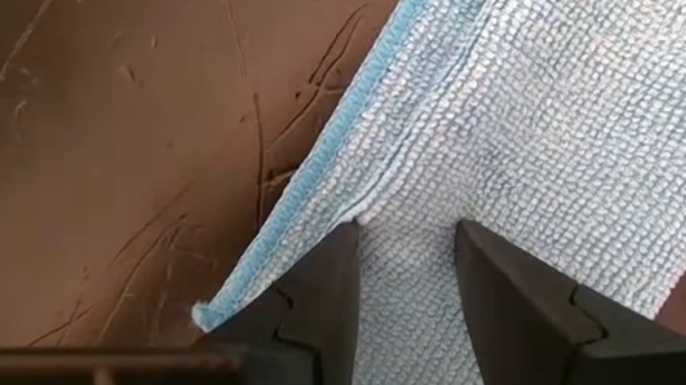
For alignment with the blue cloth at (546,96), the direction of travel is right.
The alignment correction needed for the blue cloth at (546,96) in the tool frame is 3.1cm right and 3.1cm up.
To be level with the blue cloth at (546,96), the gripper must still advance 1.4cm.
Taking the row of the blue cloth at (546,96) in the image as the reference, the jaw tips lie below it.
